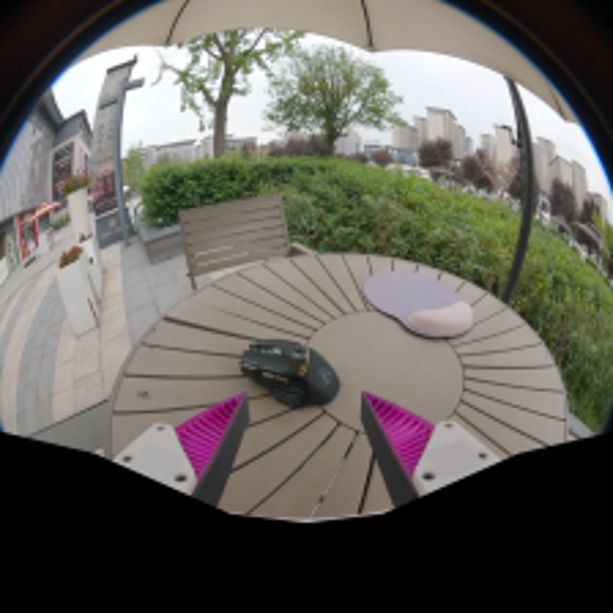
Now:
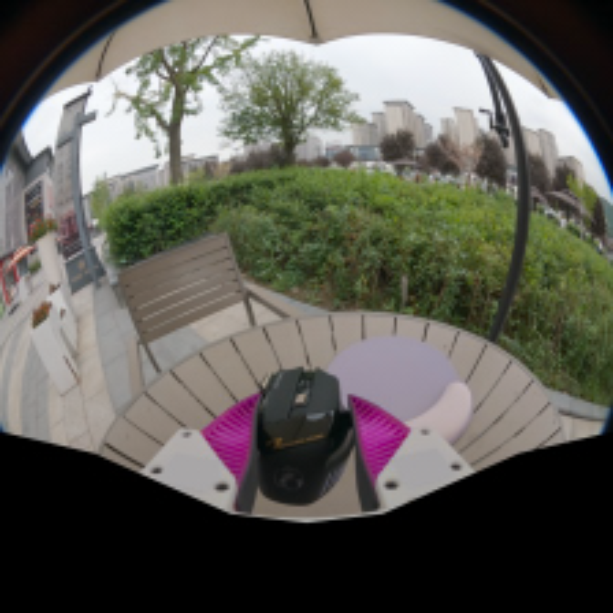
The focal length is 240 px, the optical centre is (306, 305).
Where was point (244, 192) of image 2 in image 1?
[285, 174]
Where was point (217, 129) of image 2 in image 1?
[262, 113]
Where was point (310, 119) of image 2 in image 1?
[354, 114]
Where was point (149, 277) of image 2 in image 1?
[207, 220]
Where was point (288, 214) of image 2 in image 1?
[326, 199]
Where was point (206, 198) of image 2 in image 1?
[248, 174]
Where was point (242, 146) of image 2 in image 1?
[285, 132]
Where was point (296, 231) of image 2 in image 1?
[332, 215]
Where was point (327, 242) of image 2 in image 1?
[359, 227]
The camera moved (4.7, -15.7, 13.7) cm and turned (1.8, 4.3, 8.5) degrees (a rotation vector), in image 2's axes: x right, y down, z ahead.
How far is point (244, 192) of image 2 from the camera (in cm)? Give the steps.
Match in image 1: (285, 174)
Lens distortion: too large to triangulate
Depth by eye ≈ 315.2 cm
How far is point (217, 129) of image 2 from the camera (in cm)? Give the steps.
Match in image 1: (262, 113)
Lens distortion: too large to triangulate
Depth by eye ≈ 391.7 cm
